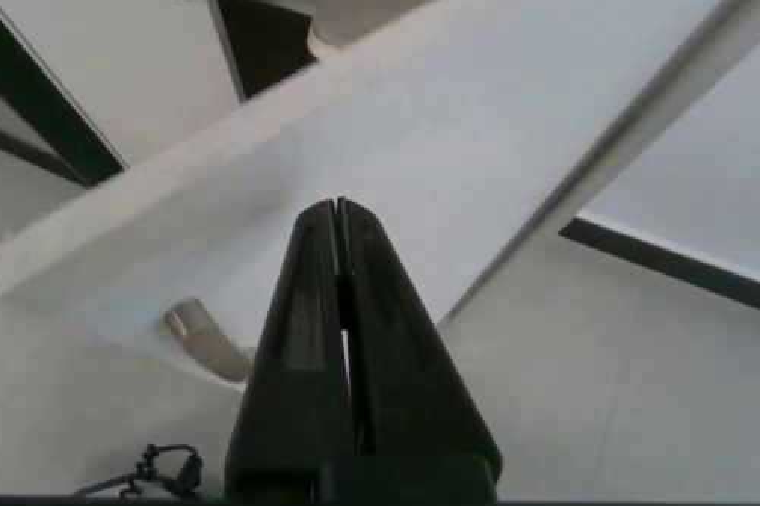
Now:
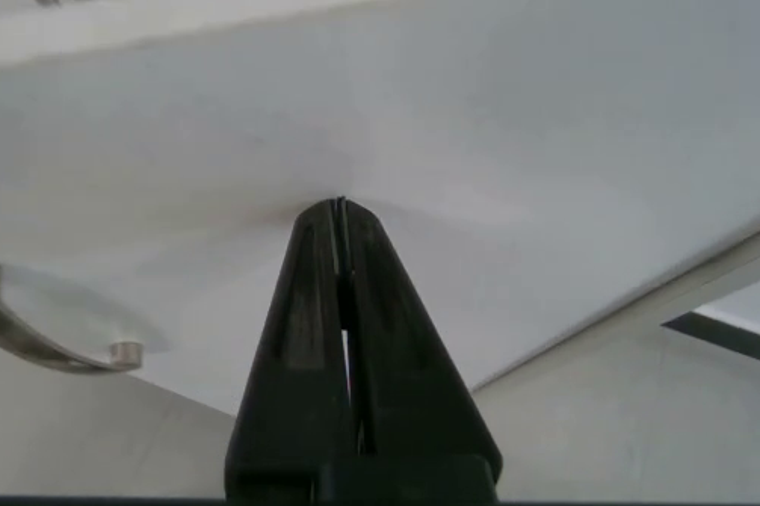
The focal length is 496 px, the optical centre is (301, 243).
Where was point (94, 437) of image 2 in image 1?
[117, 355]
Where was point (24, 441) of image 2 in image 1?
[53, 358]
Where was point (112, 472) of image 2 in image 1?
[134, 385]
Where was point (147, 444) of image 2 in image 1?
[165, 363]
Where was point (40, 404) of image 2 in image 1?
[67, 325]
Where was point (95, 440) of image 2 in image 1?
[118, 358]
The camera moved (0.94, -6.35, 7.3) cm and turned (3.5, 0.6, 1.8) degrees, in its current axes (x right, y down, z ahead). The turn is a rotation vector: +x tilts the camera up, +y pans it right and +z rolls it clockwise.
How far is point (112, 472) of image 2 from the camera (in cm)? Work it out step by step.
Same point in image 1: (134, 385)
Lens distortion: small
Corrected for the turn = (134, 385) rotated by (-3.5, -0.6, -1.8) degrees = (130, 424)
Disparity in y = 424 - 472 = -48 px
Pixels from centre = 424 - 243 = 181 px
Depth = (focal length * move down - pixels from centre * move ahead) / disparity = (496 * (-6.35) - 181 * 7.3) / (-48) = (-3149.6 - 1321.3) / (-48) = -4470.9 / (-48) = 93.1 cm
